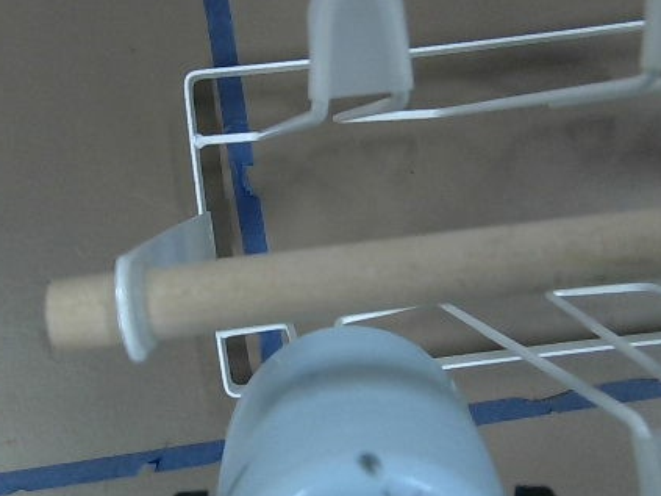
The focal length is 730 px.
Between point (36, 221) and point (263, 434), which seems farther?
point (36, 221)

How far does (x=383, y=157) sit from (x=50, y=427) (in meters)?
0.182

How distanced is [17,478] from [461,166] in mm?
231

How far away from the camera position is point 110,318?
0.417 feet

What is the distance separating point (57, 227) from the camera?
29.8 cm

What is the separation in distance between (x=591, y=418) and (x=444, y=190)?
0.390 ft

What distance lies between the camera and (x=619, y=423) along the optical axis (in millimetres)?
320

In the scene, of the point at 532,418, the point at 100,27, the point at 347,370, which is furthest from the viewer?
the point at 532,418

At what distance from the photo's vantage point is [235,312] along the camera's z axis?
12.9 cm

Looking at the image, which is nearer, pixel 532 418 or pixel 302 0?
pixel 302 0

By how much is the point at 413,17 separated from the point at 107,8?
12.4 centimetres

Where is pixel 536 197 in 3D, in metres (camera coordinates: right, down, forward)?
(0.086, -0.021, 0.308)

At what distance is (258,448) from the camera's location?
0.507ft

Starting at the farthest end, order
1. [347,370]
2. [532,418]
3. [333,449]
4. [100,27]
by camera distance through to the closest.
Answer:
1. [532,418]
2. [100,27]
3. [347,370]
4. [333,449]

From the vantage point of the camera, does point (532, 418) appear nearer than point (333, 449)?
No

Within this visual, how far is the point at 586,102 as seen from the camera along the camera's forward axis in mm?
306

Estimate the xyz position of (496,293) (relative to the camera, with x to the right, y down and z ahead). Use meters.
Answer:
(0.030, 0.008, 0.133)

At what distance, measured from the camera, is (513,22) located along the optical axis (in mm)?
301

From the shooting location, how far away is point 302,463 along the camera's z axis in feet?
0.454

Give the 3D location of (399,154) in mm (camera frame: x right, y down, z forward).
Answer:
(28, -39, 303)

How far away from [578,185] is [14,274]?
0.239 m

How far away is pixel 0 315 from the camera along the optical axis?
0.300m

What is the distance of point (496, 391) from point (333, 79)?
0.208 metres
